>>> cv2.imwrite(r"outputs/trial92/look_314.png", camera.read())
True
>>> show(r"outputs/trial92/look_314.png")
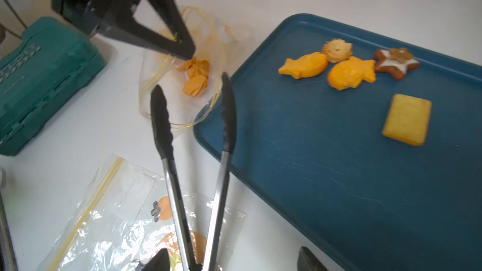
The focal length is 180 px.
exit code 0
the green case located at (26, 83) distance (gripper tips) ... 17.7 inches.
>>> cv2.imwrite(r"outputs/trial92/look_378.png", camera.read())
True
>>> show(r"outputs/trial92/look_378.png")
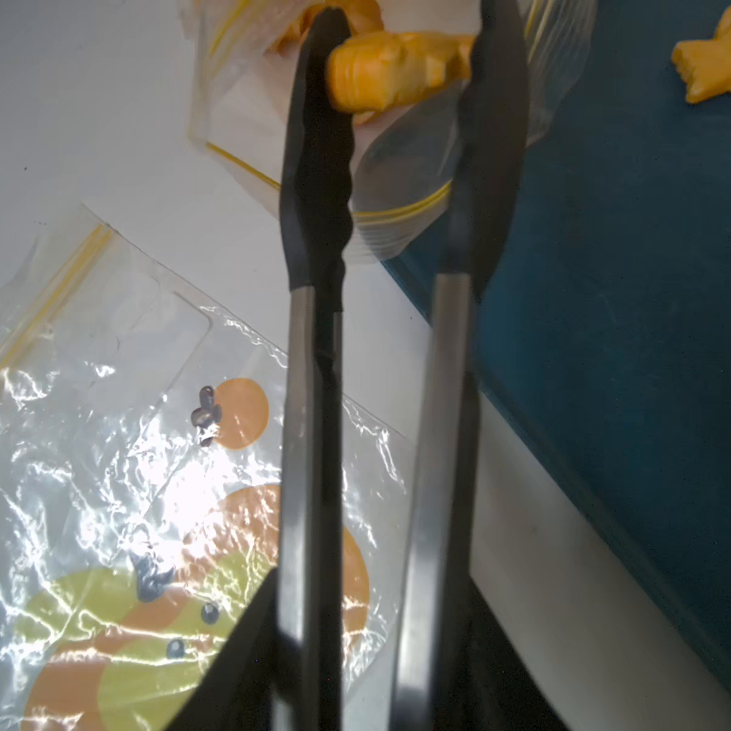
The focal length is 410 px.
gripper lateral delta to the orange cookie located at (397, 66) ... Right 0.3 inches.
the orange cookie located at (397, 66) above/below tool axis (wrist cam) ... Up 4.0 inches.
